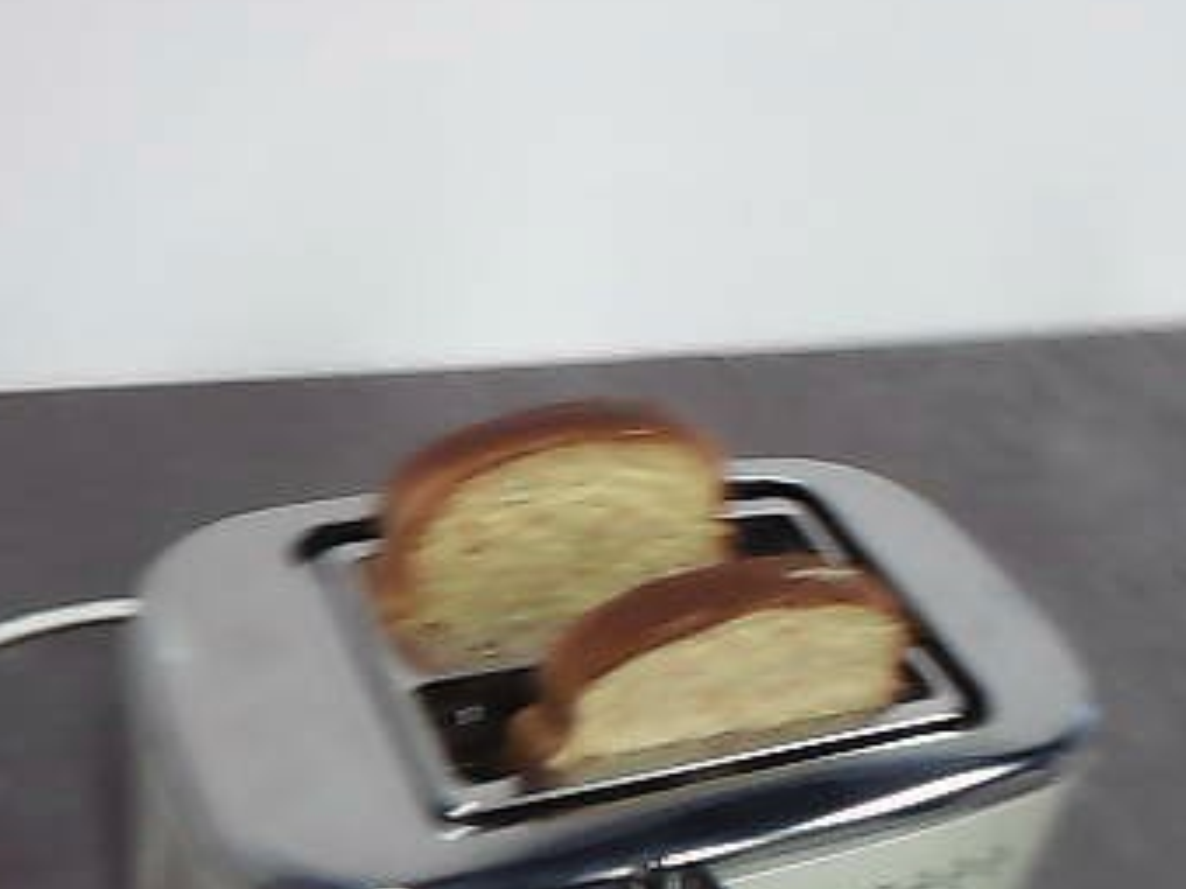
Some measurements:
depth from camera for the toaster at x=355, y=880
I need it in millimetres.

342 millimetres

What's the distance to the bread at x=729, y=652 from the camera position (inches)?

15.0 inches

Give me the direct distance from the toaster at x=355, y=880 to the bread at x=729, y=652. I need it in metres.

0.102 metres

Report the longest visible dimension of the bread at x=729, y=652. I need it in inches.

3.8 inches

